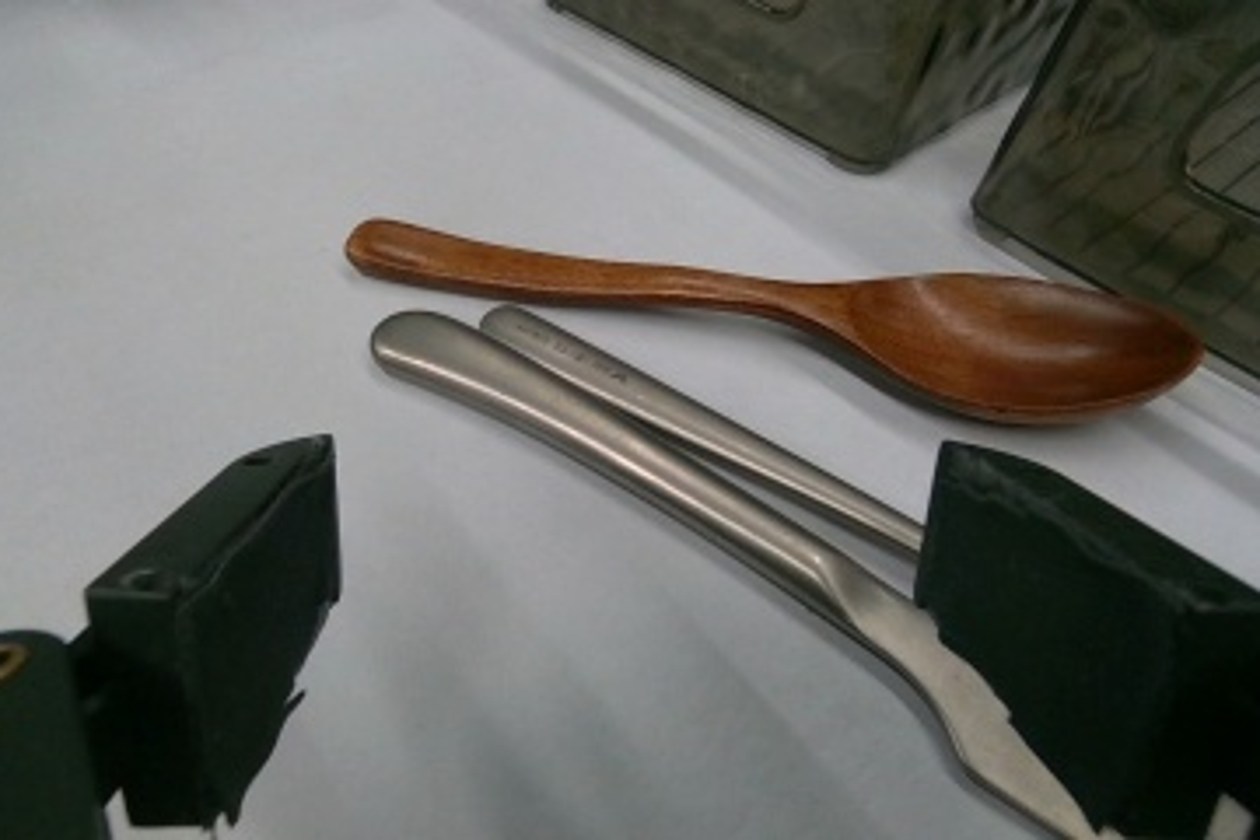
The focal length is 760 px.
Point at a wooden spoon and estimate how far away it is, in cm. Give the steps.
Pixel: (792, 316)
Edge pixels: (348, 240), (1180, 378)
Size in pixels = √((1180 - 348)² + (378 - 240)²) = 843 px
Actual size ≈ 17.9 cm
Distance = focal length × actual size / size in pixels = 760 × 17.9 / 843 = 16.1 cm
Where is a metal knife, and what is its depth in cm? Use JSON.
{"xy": [687, 474], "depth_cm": 14.6}
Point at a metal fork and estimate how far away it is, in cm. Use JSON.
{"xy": [701, 428], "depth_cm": 15.3}
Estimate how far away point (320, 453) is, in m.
0.09
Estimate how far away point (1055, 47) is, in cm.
16.4
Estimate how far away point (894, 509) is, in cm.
14.3
